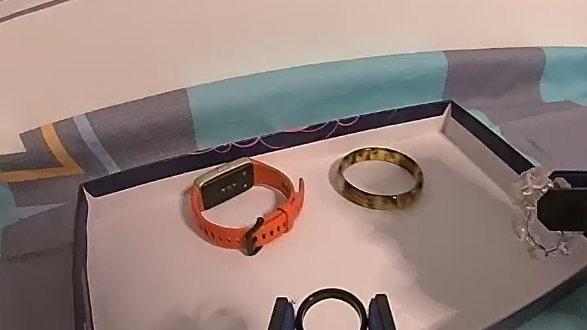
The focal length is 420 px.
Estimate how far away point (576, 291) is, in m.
0.227
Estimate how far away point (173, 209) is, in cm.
26.5
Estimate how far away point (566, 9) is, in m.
0.445
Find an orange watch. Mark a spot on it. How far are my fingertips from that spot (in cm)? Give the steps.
Where the fingertips would meet: pixel (327, 311), depth ≈ 13.1 cm
Orange watch: pixel (236, 177), depth ≈ 26.8 cm
Forward = object depth - fingertip depth = 26.8 - 13.1 = 13.7 cm
Right of the fingertips ≈ -6.0 cm
Down from the fingertips ≈ -5.1 cm
Distance = sqrt(forward^2 + right^2 + down^2) = sqrt(13.7^2 + (-6.0)^2 + (-5.1)^2) = 15.8 cm
